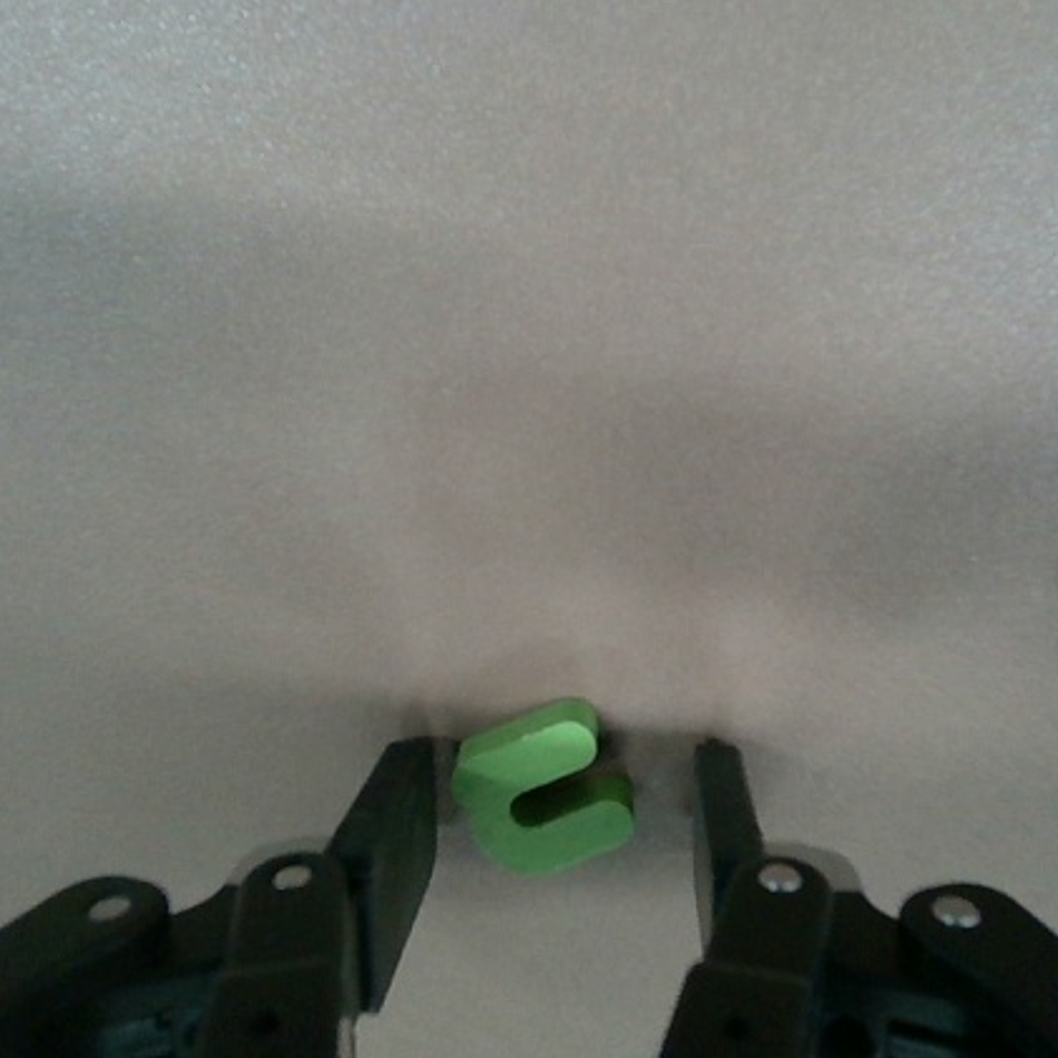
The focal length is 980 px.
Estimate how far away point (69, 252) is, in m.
0.137
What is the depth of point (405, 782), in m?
0.146
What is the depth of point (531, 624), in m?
0.150
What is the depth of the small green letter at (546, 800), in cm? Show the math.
Actual size ≈ 2.4 cm
Edge pixels: (513, 720), (572, 864)
Size in the image = sqrt((572 - 513)^2 + (864 - 720)^2) = 156 px
Distance from the camera = focal length * actual size / size in the image = 980 * 2.4 / 156 = 15.1 cm
